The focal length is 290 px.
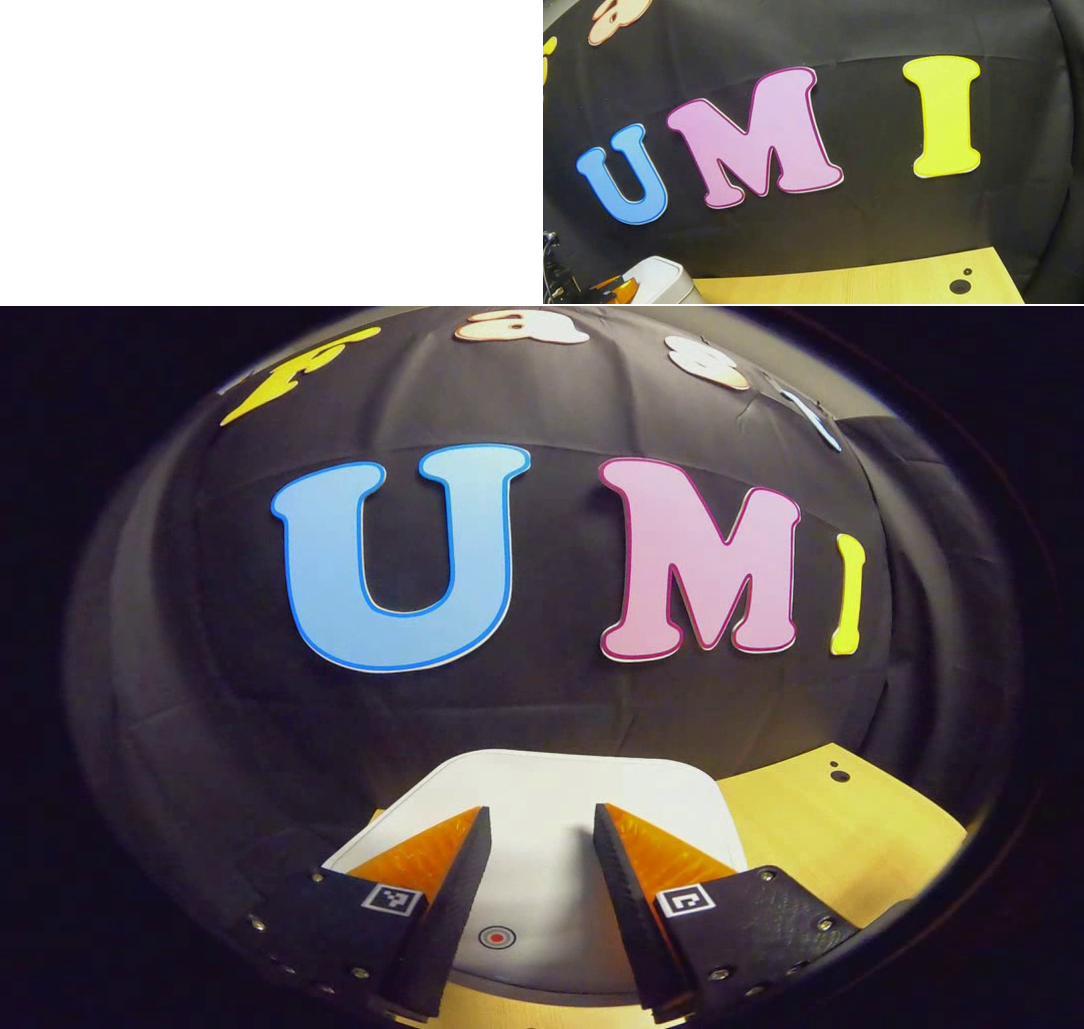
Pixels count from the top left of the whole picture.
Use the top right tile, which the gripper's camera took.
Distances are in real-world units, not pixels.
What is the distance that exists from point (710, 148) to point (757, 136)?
12.7cm

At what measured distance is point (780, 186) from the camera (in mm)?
644

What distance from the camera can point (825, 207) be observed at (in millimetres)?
646

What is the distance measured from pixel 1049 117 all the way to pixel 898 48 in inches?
15.15

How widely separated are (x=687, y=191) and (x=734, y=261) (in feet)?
0.944

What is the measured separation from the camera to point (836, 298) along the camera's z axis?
600 millimetres

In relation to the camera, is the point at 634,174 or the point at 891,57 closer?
the point at 891,57

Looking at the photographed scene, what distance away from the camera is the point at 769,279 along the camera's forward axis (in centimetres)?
75.5

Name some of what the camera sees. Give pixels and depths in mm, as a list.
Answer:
- light wooden table (856, 294): 595 mm

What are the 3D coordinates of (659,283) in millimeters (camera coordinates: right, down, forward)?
(-312, 262, 428)

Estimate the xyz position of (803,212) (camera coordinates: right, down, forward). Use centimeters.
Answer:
(-2.5, 16.6, 66.1)

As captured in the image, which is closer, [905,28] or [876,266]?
[905,28]

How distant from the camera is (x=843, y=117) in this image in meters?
0.564

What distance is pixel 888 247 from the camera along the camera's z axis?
65.6cm

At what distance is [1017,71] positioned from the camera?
18.17 inches

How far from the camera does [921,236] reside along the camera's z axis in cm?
63.0

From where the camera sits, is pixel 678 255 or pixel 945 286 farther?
pixel 678 255

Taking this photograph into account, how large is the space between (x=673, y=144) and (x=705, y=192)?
169 mm
